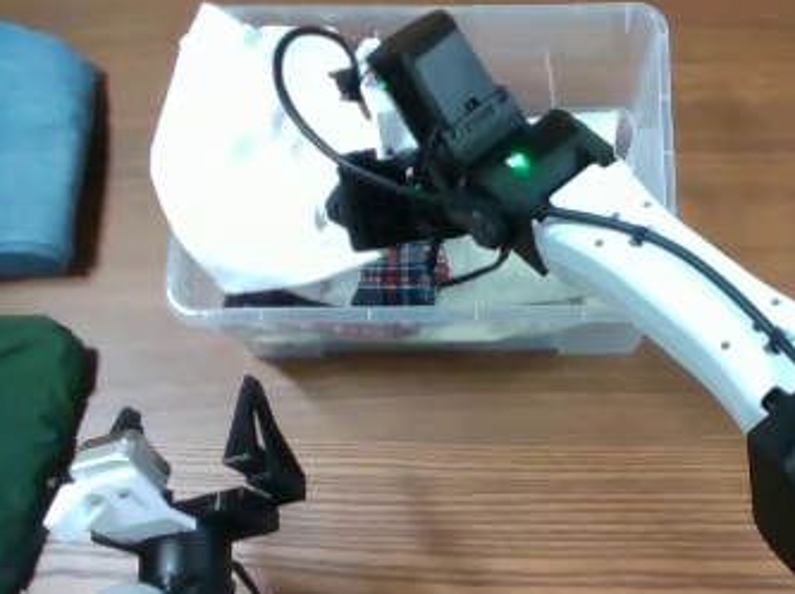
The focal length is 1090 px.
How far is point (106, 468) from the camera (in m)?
0.728
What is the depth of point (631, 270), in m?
0.553
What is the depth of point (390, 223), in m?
0.741
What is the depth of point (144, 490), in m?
0.694
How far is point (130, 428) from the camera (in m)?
0.760
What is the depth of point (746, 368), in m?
0.508
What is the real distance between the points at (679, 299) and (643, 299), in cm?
2.2
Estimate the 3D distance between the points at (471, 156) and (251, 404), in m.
0.226
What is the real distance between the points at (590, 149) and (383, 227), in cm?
19.6
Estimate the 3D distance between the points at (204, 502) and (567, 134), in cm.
32.2
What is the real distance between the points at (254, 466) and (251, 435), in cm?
2.0
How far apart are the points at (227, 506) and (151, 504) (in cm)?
5.4
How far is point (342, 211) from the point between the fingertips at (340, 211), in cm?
1.5
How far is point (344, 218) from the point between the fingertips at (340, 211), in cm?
2.1
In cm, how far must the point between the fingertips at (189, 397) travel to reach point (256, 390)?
5.2
